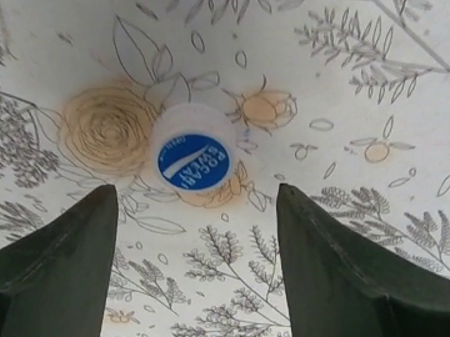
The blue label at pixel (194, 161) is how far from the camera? 16.7 cm from the camera.
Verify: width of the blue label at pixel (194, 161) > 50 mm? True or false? False
